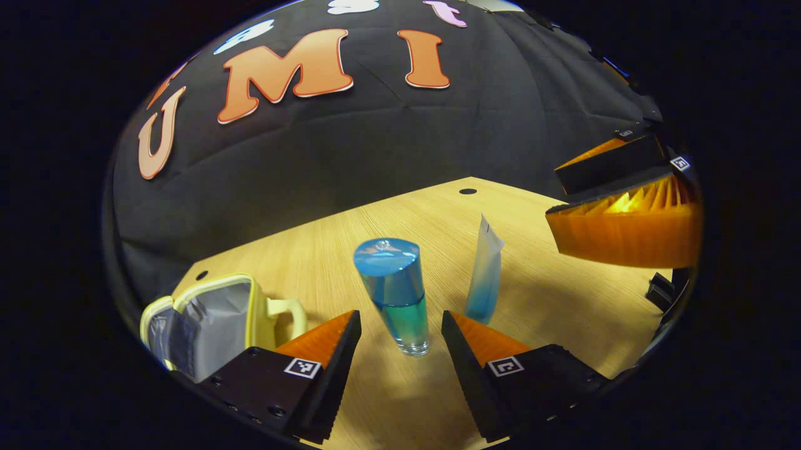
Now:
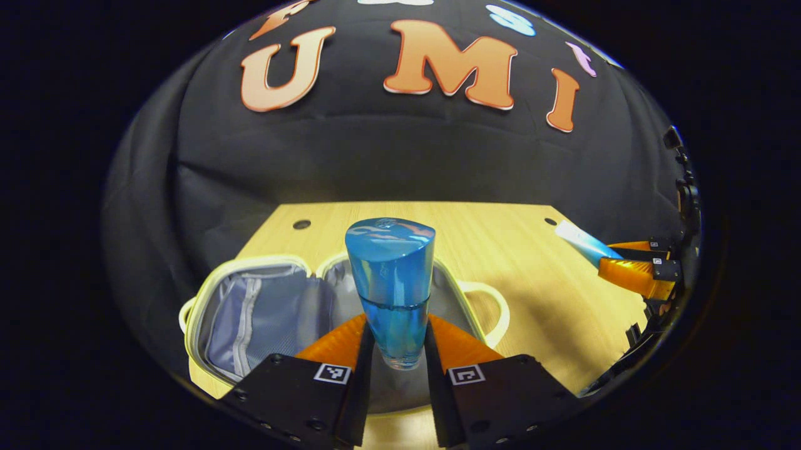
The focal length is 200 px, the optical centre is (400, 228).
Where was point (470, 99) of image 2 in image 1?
[301, 96]
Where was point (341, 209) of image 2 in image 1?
[234, 254]
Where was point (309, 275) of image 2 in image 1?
[176, 311]
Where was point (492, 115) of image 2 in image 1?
[335, 102]
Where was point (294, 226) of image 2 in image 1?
[197, 278]
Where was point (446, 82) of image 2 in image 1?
[271, 91]
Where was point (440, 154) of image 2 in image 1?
[292, 163]
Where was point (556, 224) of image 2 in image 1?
[475, 191]
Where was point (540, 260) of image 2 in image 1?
[445, 242]
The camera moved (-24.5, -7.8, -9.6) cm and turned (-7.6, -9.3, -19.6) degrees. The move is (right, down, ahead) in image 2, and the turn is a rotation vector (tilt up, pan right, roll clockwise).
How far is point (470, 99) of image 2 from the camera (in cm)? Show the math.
Same point in image 1: (301, 96)
Lens distortion: too large to triangulate
Depth ≈ 42.9 cm
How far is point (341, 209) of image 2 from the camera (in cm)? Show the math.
Same point in image 1: (234, 254)
Lens distortion: too large to triangulate
Depth ≈ 63.7 cm
